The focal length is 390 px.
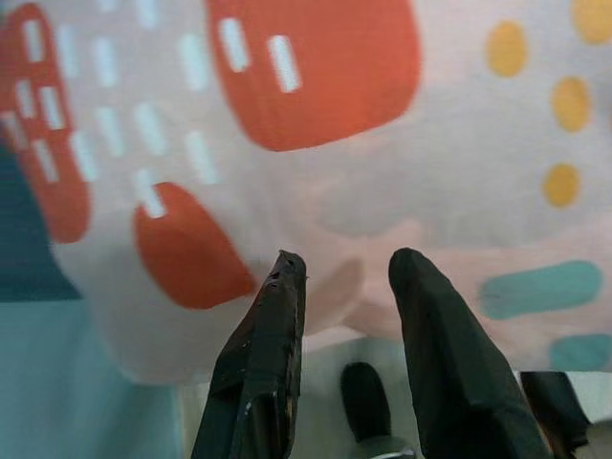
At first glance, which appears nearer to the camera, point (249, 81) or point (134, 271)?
point (249, 81)

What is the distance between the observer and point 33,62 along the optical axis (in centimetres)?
13.4

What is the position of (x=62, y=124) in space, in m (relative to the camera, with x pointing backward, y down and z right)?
(-0.132, -0.037, -0.088)

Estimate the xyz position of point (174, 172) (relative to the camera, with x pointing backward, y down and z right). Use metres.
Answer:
(-0.127, -0.019, -0.047)

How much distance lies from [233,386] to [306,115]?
0.079 meters

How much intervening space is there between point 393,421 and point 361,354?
109 millimetres

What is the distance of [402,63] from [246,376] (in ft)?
0.297

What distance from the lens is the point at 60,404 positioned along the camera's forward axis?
371 mm

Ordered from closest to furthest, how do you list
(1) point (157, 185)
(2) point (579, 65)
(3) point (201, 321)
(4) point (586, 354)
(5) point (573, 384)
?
1. (2) point (579, 65)
2. (1) point (157, 185)
3. (3) point (201, 321)
4. (4) point (586, 354)
5. (5) point (573, 384)

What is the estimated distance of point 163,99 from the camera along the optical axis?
12.1 centimetres

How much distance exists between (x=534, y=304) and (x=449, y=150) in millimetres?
84

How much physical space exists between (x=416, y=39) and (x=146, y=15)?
8.3 centimetres

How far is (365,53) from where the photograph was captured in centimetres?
10.8

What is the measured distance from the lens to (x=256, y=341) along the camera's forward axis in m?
0.072

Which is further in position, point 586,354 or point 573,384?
point 573,384

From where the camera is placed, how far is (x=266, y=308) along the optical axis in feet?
0.262

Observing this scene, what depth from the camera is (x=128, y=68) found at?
0.123 m

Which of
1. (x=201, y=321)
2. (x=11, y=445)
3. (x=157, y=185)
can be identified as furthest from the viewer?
(x=11, y=445)

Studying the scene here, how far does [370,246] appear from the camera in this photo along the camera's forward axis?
0.432 feet

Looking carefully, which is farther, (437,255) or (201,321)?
(201,321)

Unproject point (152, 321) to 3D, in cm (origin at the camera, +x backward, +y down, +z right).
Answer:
(-15.7, 3.7, -6.6)

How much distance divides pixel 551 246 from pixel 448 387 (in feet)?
0.292

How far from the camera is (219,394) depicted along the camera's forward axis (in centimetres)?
6.5
